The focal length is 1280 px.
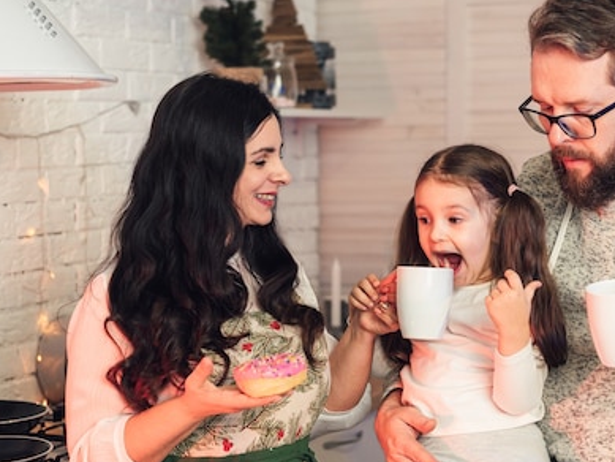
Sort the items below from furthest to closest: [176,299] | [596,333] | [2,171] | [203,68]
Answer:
[203,68] → [2,171] → [176,299] → [596,333]

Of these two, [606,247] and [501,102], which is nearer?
[606,247]

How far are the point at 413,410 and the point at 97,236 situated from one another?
3.69 feet

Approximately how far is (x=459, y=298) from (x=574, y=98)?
1.31 ft

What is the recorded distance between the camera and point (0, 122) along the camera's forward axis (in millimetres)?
2654

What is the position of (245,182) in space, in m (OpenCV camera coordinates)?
(-0.10, -0.08, 2.14)

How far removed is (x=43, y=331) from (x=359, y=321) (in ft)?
2.73

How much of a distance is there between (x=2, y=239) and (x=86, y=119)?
385mm

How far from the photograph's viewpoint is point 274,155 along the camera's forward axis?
217 centimetres

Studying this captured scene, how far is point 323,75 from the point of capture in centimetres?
376

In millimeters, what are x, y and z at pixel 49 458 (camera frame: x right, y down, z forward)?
(-460, 405, 2310)

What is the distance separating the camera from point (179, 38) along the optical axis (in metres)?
3.30

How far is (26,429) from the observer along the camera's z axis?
234 cm

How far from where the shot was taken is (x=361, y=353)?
2.26 metres

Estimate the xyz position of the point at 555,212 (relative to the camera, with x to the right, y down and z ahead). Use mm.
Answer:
(441, -32, 2253)

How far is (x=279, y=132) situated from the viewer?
2193mm

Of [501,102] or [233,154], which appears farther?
[501,102]

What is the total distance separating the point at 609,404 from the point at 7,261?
1.29 meters

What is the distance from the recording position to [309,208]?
401 cm

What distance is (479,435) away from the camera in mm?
2070

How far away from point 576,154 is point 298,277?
544mm

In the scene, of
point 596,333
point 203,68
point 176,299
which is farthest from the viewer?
point 203,68

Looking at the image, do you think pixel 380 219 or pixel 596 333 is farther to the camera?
pixel 380 219
